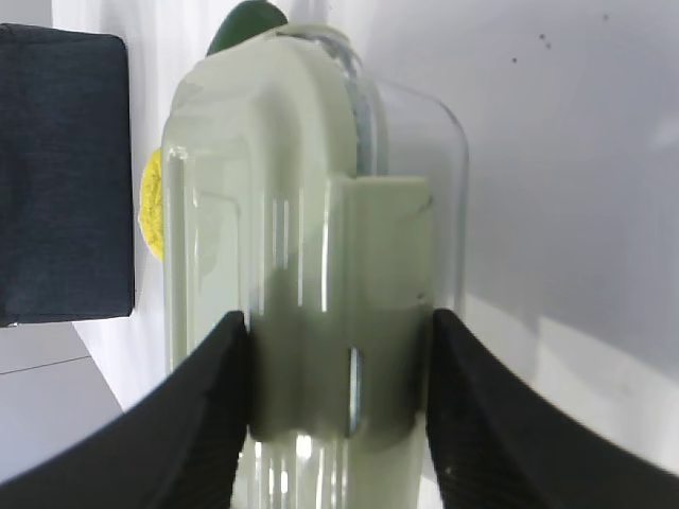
Figure out whether the spot at pixel (x=335, y=176) or the spot at pixel (x=564, y=167) is nearer the camera.

The spot at pixel (x=335, y=176) is nearer the lens.

How do the spot at pixel (x=23, y=244) and the spot at pixel (x=427, y=378) compare, which is closer to the camera?

It looks like the spot at pixel (x=427, y=378) is nearer.

What distance is the spot at pixel (x=466, y=35) from the camera at? Round it.

14 centimetres, roughly.

From this vantage point, how far off is the spot at pixel (x=368, y=189)? Round it.

Close to 9 centimetres.

Calculate the distance from the spot at pixel (x=427, y=378) to the spot at pixel (x=335, y=176). Round it.

Somewhere around 5 centimetres.

